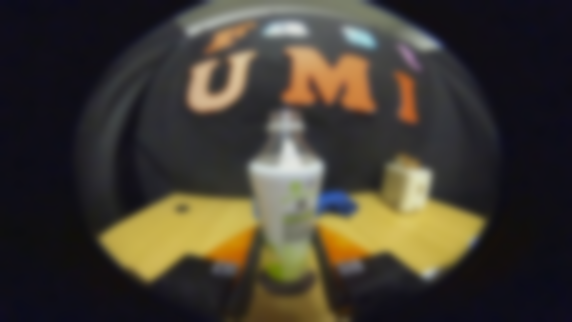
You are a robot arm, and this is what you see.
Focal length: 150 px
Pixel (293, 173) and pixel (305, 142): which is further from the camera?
pixel (305, 142)
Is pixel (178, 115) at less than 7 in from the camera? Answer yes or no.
no
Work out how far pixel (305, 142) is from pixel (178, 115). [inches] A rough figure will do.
around 19 in
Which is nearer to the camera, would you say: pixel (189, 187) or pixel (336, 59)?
pixel (336, 59)
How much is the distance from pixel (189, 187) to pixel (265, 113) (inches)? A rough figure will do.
around 16 in
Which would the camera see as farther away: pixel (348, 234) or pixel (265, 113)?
pixel (265, 113)
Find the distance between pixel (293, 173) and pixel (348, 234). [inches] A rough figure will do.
around 11 in
